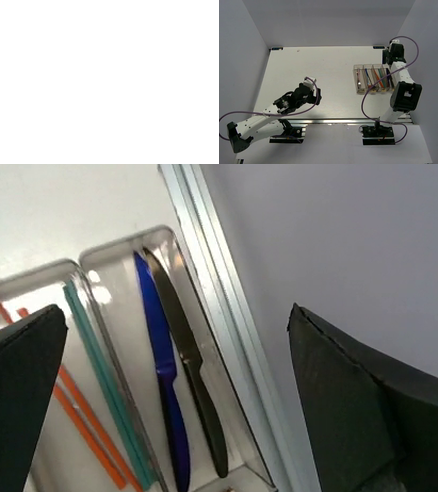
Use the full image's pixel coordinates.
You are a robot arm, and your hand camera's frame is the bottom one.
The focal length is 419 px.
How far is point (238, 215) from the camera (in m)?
0.402
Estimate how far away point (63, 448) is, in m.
0.345
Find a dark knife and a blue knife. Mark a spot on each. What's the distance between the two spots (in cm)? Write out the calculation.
Dark knife: pixel (196, 371), depth ~ 38.2 cm
Blue knife: pixel (164, 360), depth ~ 37.5 cm
Offset across the image ~ 3.1 cm
Depth offset = 38.2 - 37.5 = 0.7 cm
Distance = sqrt(offset across the image**2 + depth offset**2) = sqrt(3.1**2 + 0.7**2) = 3.2 cm
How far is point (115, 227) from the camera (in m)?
0.384
